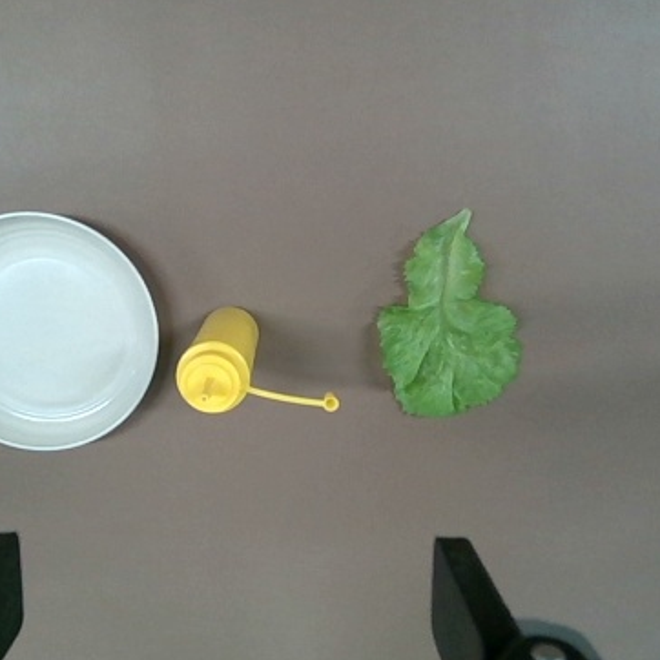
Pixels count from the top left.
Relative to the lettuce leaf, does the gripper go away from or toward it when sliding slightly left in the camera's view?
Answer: away from
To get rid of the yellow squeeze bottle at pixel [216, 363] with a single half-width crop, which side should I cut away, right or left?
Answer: left
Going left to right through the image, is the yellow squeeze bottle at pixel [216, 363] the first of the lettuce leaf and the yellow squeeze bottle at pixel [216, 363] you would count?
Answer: yes
